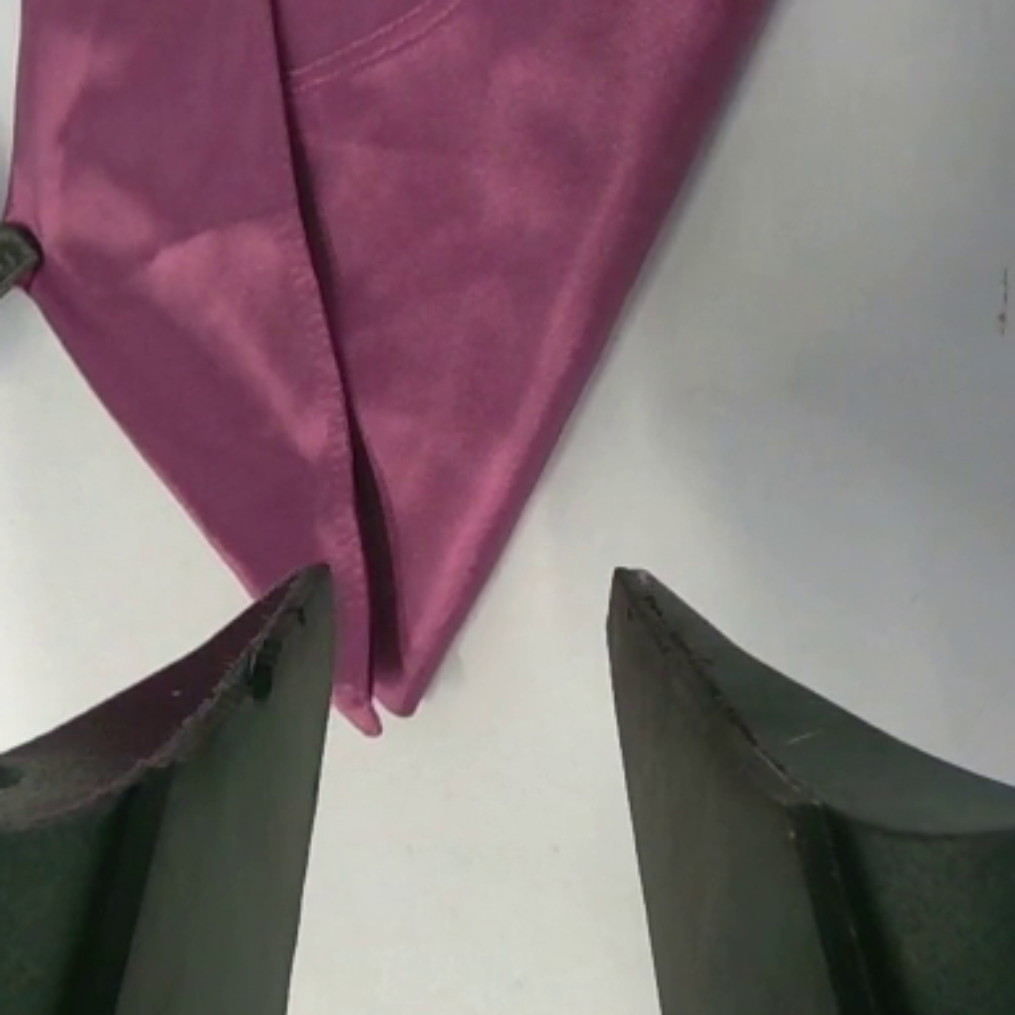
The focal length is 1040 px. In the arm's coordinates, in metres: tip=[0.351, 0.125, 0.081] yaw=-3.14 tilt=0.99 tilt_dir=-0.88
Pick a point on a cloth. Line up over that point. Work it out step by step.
Cloth: pixel (370, 93)
Spot straight below the gripper: (702, 512)
Gap right in the image ≈ -0.084 m
Gap up in the image ≈ 0.084 m
Image right, in the arm's axes = (cos(yaw), sin(yaw)) = (cos(-3.14), sin(-3.14)) = (-1.000, -0.002)
Image up, in the arm's axes = (-sin(yaw), cos(yaw)) = (0.002, -1.000)
Move = gap right * image right + gap up * image up = -0.084 * (-1.000, -0.002) + 0.084 * (0.002, -1.000) = (0.084, -0.084) m
Target = tip + move = (0.351, 0.125) + (0.084, -0.084) = (0.435, 0.041) m
Distance to move = sqrt(0.084^2 + (-0.084)^2) = 0.119 m
Lined up to begin with (within 0.02 m)? 0.119 >= 0.02, so no
